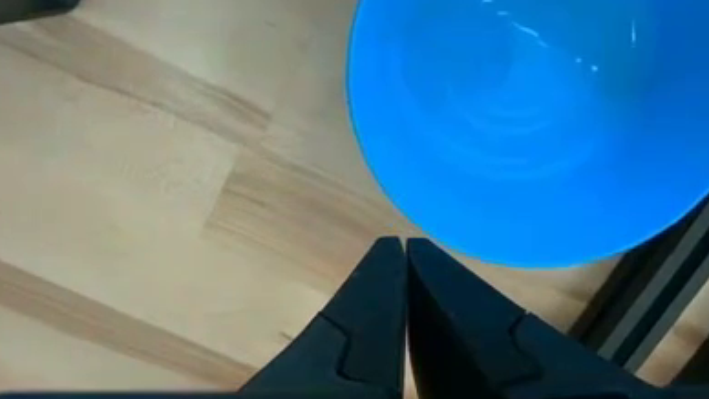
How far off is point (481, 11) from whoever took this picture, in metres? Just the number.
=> 0.200
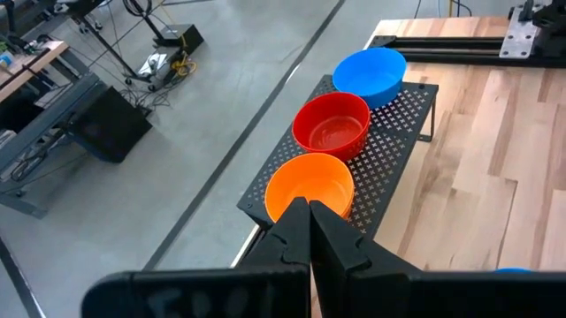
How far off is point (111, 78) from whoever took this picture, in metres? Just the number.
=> 3.302
